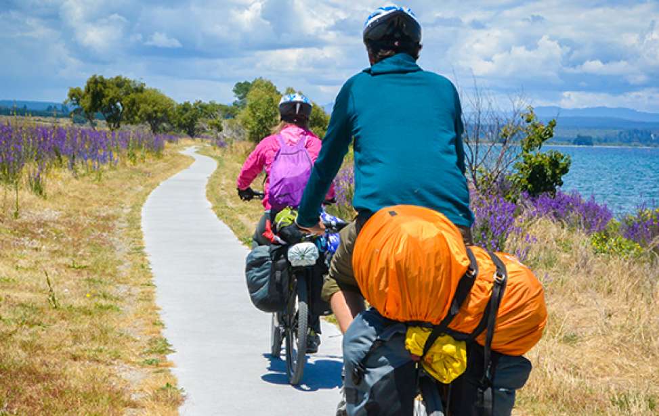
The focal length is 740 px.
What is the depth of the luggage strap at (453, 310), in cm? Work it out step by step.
Opposite edges: (469, 248), (420, 359)
Real size: about 42.9 cm
Apparent size = sqrt((469 - 420)^2 + (359 - 248)^2) = 121 px
Distance from the camera = focal length * real size / apparent size = 740 * 42.9 / 121 = 262.4 cm
